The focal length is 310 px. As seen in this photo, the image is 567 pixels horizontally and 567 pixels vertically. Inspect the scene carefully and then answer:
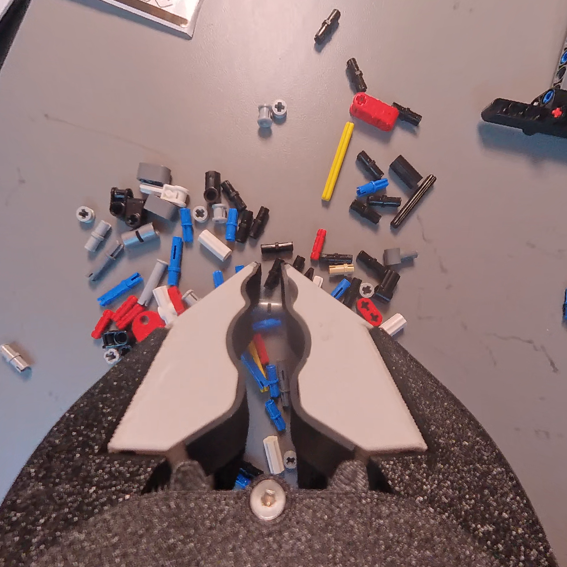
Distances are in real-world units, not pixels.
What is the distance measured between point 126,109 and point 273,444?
0.182m

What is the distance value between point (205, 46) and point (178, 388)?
0.558 feet

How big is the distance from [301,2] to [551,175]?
0.502 feet

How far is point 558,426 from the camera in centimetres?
15.9

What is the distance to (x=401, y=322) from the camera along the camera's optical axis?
0.154 metres

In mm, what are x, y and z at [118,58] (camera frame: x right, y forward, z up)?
(-83, 163, 112)

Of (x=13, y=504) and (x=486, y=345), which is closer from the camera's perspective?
(x=13, y=504)

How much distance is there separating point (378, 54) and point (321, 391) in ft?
0.564

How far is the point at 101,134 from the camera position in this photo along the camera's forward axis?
160 millimetres

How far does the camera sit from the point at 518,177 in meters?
0.165

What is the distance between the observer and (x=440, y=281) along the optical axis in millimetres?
162

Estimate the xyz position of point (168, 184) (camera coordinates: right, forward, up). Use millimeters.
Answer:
(-56, 155, 47)

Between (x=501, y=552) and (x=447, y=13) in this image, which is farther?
(x=447, y=13)

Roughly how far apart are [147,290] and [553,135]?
214 millimetres

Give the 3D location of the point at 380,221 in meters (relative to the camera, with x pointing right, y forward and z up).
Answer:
(0.049, 0.163, 0.031)

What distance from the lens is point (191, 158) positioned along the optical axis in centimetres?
16.1

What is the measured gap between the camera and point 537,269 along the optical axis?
0.163 metres

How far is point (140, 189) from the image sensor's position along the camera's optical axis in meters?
0.160

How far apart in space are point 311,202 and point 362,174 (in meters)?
0.030

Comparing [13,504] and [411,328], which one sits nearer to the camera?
[13,504]

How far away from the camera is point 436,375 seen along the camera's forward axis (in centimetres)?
15.9
